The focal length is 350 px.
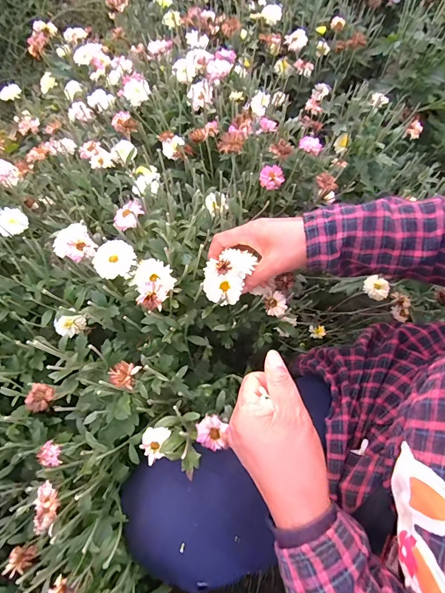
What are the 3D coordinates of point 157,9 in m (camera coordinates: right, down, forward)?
(-0.139, -0.614, 0.711)

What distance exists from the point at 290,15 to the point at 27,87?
91.5cm

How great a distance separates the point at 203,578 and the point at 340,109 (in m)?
0.72

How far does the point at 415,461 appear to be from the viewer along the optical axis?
227 mm

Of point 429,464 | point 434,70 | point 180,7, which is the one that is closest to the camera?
point 429,464

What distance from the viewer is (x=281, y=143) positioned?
0.42 m

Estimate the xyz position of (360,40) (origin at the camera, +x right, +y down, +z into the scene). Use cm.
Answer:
(24.8, -45.7, 59.1)

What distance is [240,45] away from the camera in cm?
69.0

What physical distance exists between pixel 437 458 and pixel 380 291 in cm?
30.6

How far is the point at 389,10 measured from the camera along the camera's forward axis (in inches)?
29.99

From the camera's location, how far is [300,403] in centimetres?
27.7

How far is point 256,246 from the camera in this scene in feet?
1.22

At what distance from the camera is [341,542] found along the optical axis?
24.0 cm

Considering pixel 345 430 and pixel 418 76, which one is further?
pixel 418 76

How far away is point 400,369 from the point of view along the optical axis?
0.41 m

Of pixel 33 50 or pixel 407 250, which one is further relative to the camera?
pixel 33 50

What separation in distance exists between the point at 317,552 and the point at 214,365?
0.773 feet

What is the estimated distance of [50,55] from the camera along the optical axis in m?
0.68

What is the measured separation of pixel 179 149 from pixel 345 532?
17.64 inches

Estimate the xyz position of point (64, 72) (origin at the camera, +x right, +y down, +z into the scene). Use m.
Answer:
(-0.316, -0.452, 0.681)

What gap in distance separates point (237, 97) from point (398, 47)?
14.02 inches

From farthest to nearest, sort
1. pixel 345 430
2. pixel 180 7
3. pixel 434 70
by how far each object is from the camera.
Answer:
1. pixel 180 7
2. pixel 434 70
3. pixel 345 430
